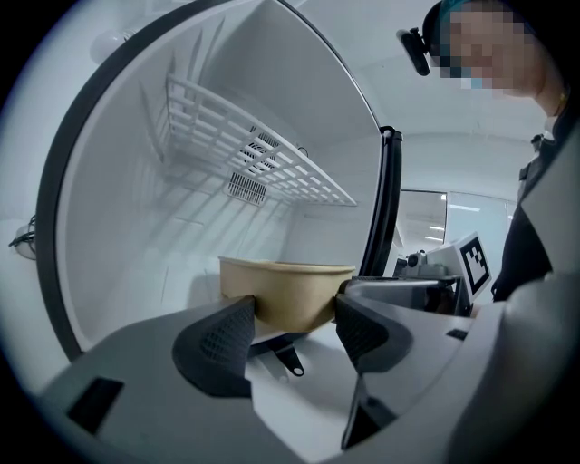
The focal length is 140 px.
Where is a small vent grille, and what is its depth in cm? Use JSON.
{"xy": [240, 188], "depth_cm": 28.8}
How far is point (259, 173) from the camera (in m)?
0.254
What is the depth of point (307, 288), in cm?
8.0
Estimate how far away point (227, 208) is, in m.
0.276
